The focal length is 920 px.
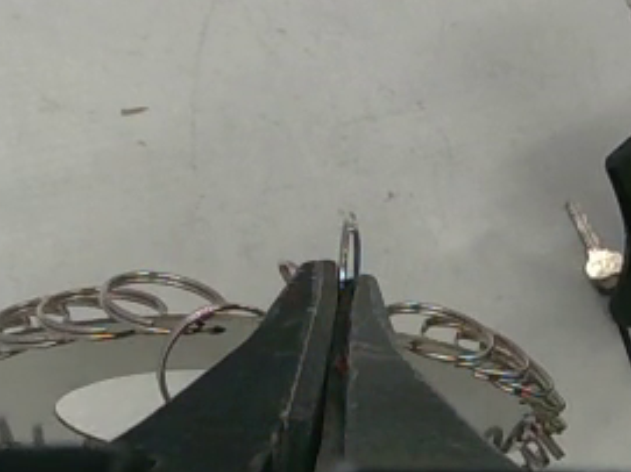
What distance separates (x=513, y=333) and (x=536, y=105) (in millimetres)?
134

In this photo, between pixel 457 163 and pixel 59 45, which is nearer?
pixel 59 45

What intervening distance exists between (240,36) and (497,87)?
142mm

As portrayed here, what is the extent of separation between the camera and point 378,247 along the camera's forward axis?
434mm

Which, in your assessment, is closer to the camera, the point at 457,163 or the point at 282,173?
the point at 282,173

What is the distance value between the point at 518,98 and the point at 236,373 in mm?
420

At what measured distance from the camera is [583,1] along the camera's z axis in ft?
1.756

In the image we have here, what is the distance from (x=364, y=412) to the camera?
88 mm

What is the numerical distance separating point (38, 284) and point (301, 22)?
0.620 feet

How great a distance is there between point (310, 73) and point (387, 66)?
4.3 centimetres

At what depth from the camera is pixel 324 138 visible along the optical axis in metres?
0.448

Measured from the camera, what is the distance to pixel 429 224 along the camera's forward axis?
448 millimetres

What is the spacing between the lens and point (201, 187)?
42.0cm

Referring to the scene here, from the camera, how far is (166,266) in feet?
1.316

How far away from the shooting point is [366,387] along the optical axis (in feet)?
0.313

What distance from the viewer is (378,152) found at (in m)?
0.454

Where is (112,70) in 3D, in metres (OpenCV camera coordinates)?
(-0.094, -0.077, 0.427)

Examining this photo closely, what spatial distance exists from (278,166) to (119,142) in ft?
0.241

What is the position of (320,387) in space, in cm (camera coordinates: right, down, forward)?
(0.1, 1.6, 9.8)

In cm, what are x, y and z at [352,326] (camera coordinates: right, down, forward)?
(0.5, 1.1, 11.6)
